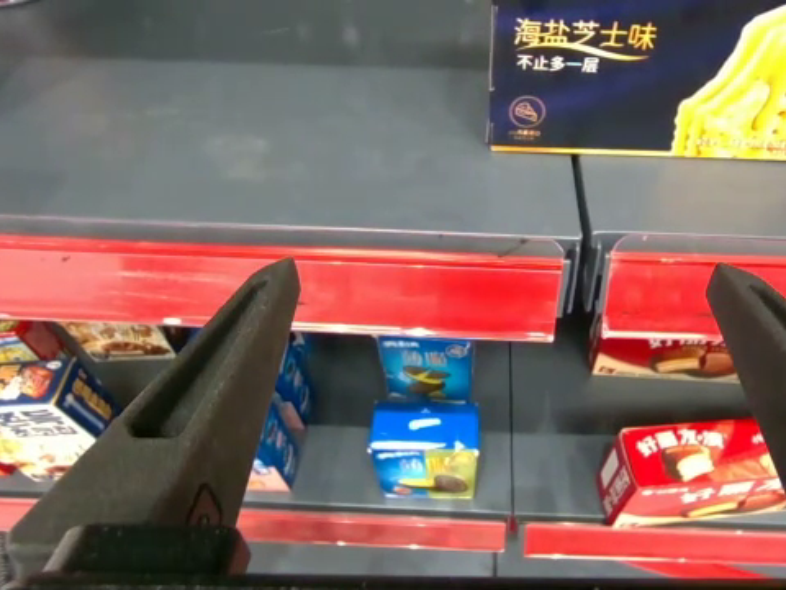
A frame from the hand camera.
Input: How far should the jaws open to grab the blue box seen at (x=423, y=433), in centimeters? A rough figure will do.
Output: approx. 10 centimeters
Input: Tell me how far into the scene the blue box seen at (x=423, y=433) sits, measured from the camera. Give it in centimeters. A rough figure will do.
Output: approx. 47 centimeters
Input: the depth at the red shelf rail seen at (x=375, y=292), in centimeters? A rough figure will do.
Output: approx. 24 centimeters
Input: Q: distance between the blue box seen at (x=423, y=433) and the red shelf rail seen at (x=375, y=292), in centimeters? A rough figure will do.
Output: approx. 26 centimeters
